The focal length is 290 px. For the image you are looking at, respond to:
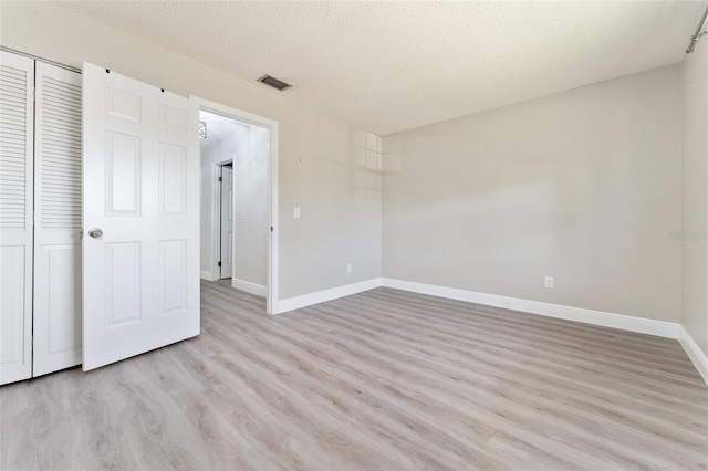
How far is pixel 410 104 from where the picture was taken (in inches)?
138

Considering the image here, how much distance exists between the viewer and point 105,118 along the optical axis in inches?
80.0

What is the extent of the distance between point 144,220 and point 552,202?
3.90 meters

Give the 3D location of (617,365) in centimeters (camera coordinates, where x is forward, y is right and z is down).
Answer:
(210, 190, 93)

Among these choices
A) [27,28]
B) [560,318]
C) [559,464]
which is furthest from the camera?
[560,318]

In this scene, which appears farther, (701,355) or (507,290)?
(507,290)

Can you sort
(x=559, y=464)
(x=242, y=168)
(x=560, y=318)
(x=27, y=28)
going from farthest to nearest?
(x=242, y=168) > (x=560, y=318) > (x=27, y=28) > (x=559, y=464)

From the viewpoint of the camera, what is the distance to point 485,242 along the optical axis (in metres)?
3.70

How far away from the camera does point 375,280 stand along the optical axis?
469 centimetres

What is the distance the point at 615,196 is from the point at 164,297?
420cm

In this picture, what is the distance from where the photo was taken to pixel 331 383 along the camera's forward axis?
6.16 feet

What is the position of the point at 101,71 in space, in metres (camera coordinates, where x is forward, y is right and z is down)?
(2.01, -1.74, -1.13)

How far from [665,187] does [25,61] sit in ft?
16.3

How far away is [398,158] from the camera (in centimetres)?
458

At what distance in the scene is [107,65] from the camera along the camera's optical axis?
2148 mm

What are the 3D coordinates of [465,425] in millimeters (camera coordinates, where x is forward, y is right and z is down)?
(1479, 562, 959)

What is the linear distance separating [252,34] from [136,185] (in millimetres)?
1430

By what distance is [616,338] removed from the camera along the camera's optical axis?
2.59m

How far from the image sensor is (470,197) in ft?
12.5

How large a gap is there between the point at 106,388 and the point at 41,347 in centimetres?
56

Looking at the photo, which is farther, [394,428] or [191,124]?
[191,124]

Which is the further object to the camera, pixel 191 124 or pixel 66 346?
pixel 191 124

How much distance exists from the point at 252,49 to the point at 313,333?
8.23 ft
